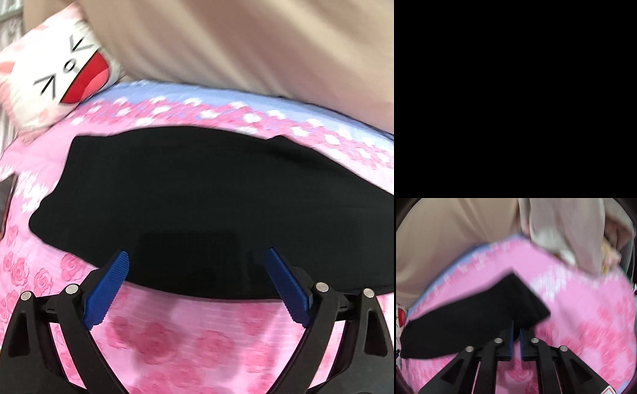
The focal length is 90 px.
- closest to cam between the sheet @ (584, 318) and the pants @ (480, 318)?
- The sheet
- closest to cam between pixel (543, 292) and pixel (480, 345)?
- Pixel (480, 345)
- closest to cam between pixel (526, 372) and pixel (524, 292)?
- Pixel (526, 372)
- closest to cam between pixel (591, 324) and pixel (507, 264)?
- Pixel (591, 324)
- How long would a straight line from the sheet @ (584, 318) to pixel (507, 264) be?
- Approximately 232 millimetres
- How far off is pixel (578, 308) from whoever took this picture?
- Approximately 122 millimetres
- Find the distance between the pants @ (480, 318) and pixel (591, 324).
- Approximately 186 millimetres
